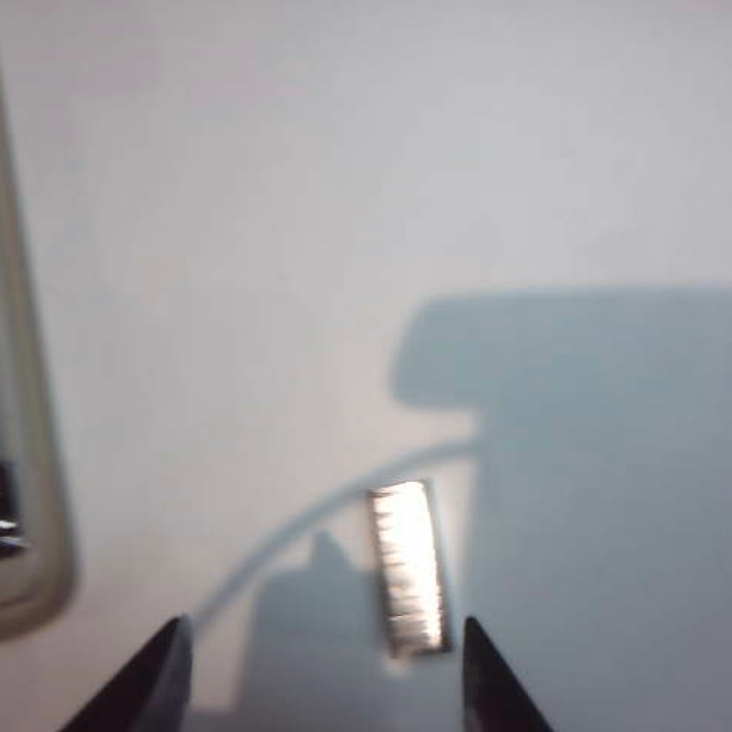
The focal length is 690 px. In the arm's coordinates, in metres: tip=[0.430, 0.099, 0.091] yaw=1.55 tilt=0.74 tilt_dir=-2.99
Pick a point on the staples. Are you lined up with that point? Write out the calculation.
Staples: pixel (406, 569)
Going straight down, the gripper lands at: (386, 585)
Error right in the image ≈ 0.004 m
Error up in the image ≈ 0.003 m
Image right, in the arm's axes = (cos(yaw), sin(yaw)) = (cos(1.55), sin(1.55)) = (0.021, 1.000)
Image up, in the arm's axes = (-sin(yaw), cos(yaw)) = (-1.000, 0.021)
Move = error right × image right + error up × image up = 0.004 × (0.021, 1.000) + 0.003 × (-1.000, 0.021) = (-0.003, 0.004) m
Target = tip + move = (0.430, 0.099) + (-0.003, 0.004) = (0.427, 0.103) m
Length of the move = √((-0.003)² + 0.004²) = 0.005 m
Lined up (within 0.02 m)? 0.005 < 0.02, so yes
